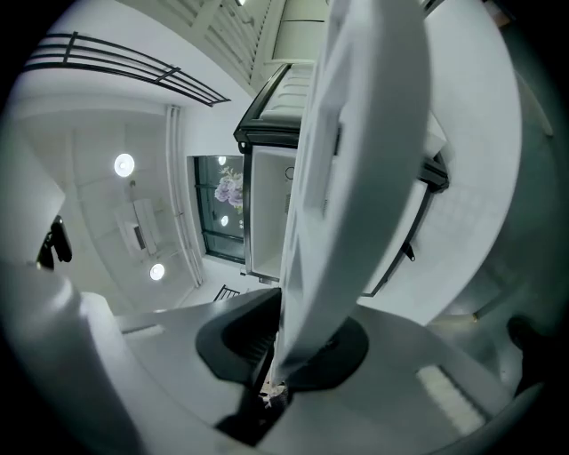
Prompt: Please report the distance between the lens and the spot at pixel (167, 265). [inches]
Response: The depth is 136.8 in.

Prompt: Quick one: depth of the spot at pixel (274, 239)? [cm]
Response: Somewhere near 55.6 cm.

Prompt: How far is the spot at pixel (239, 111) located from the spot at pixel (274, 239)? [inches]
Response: Around 130.1 in, point to point.

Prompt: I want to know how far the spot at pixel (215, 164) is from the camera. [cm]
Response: The depth is 326.4 cm.

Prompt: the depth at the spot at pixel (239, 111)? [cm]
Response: Maybe 239.1 cm.

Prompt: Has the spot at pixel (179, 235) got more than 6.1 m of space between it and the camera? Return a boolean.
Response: False

